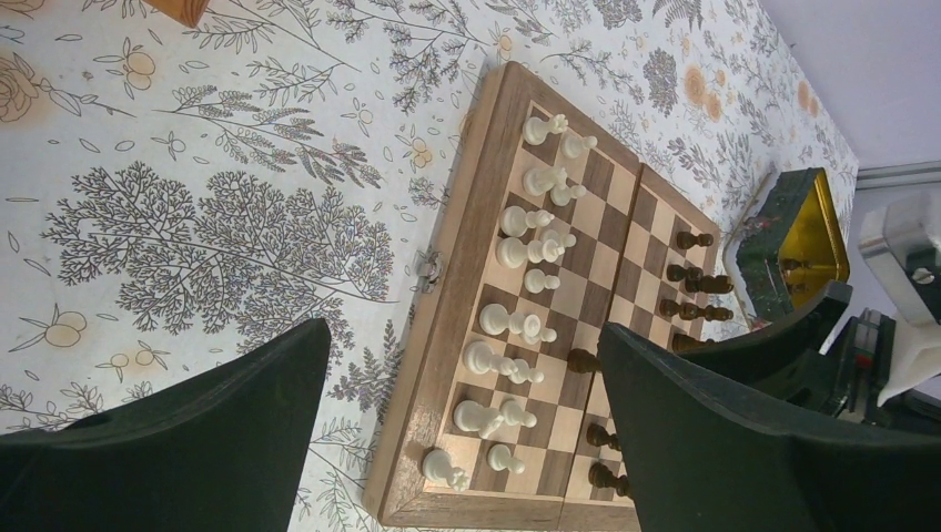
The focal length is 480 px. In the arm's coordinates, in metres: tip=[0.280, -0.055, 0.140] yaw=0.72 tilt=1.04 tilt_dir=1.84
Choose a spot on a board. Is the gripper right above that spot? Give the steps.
Board: pixel (621, 221)
Spot straight below the gripper: (321, 310)
Gap right in the image ≈ 0.226 m
Gap up in the image ≈ 0.062 m
Image right, in the arm's axes = (cos(yaw), sin(yaw)) = (cos(0.72), sin(0.72)) = (0.752, 0.659)
Image up, in the arm's axes = (-sin(yaw), cos(yaw)) = (-0.659, 0.752)
Move = gap right * image right + gap up * image up = 0.226 * (0.752, 0.659) + 0.062 * (-0.659, 0.752) = (0.129, 0.196) m
New position = tip + move = (0.280, -0.055) + (0.129, 0.196) = (0.409, 0.141) m
Distance to move = sqrt(0.129^2 + 0.196^2) = 0.235 m
Lined up (within 0.02 m)? 0.235 >= 0.02, so no
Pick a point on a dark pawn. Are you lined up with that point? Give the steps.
Dark pawn: pixel (687, 238)
Spot straight below the gripper: (321, 310)
Gap right in the image ≈ 0.310 m
Gap up in the image ≈ 0.052 m
Image right, in the arm's axes = (cos(yaw), sin(yaw)) = (cos(0.72), sin(0.72)) = (0.752, 0.659)
Image up, in the arm's axes = (-sin(yaw), cos(yaw)) = (-0.659, 0.752)
Move = gap right * image right + gap up * image up = 0.310 * (0.752, 0.659) + 0.052 * (-0.659, 0.752) = (0.199, 0.243) m
New position = tip + move = (0.280, -0.055) + (0.199, 0.243) = (0.479, 0.188) m
Distance to move = sqrt(0.199^2 + 0.243^2) = 0.314 m
Lined up (within 0.02 m)? 0.314 >= 0.02, so no
